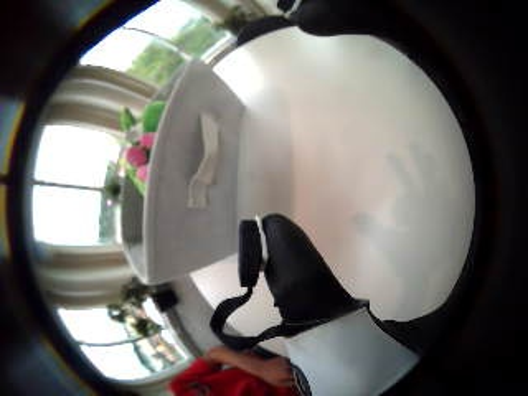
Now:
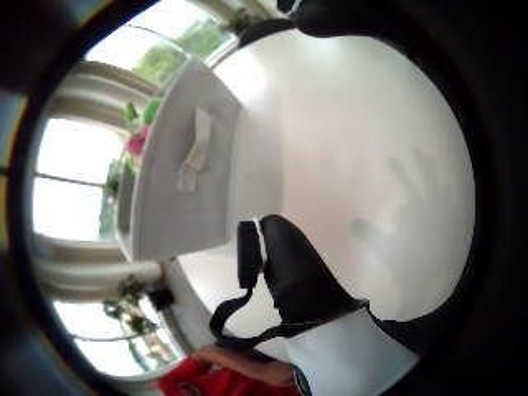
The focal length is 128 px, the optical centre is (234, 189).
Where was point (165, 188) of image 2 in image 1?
[176, 206]
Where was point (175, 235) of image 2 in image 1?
[190, 251]
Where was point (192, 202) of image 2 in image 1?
[204, 215]
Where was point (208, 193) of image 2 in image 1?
[219, 204]
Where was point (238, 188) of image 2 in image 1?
[247, 196]
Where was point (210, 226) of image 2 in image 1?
[222, 237]
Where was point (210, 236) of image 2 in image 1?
[222, 247]
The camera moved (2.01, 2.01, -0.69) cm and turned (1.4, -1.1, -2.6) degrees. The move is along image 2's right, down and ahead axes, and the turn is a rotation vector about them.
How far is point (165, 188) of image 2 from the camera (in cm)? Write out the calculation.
In image 1: (176, 206)
Lens distortion: small
Corrected for the turn = (176, 206) rotated by (-1.4, 1.1, 2.6) degrees = (178, 206)
Parallax in y = 206 - 188 = 18 px
Pixels from centre = 206 - 189 = 17 px
Depth = (focal length × move down - pixels from centre × move ahead) / parallax = (128 × 2.01 - 17 × (-0.69)) / 18 = (257.28 - (-11.73)) / 18 = 269.01 / 18 = 14.9 cm
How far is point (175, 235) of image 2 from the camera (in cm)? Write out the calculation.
In image 1: (190, 251)
Lens distortion: too large to triangulate
Depth ≈ 15.2 cm
